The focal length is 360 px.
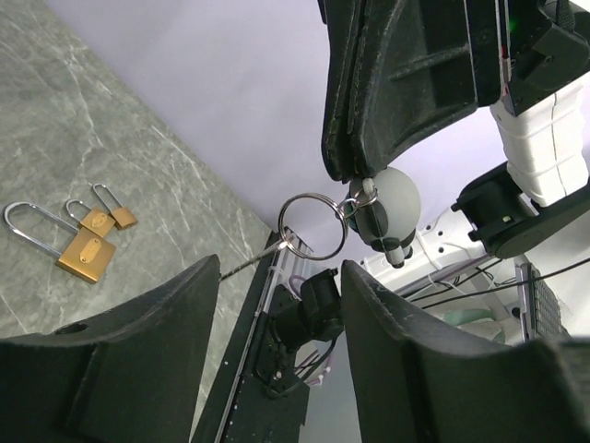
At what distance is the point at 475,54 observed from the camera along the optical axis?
139 mm

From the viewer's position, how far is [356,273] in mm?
123

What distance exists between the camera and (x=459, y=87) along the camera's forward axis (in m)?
0.140

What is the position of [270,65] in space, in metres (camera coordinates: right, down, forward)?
(-0.043, -0.293, 0.669)

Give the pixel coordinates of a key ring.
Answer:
(313,224)

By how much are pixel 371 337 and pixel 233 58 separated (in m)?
0.683

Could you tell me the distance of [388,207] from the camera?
106 millimetres

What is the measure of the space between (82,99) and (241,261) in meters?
0.362

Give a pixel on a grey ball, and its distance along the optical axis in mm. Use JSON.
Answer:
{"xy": [397, 197], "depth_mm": 108}

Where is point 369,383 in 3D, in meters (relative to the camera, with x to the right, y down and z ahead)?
(0.019, 0.041, 0.091)

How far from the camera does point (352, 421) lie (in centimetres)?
61.6

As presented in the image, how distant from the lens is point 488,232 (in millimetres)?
422

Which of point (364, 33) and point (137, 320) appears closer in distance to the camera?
point (137, 320)

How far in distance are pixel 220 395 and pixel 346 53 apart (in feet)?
1.462

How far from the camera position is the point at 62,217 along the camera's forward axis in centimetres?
42.1

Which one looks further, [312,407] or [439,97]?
[312,407]

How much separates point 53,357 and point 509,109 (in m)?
0.324

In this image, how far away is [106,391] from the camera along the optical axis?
6.1 centimetres

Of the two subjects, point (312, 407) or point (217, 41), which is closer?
point (312, 407)
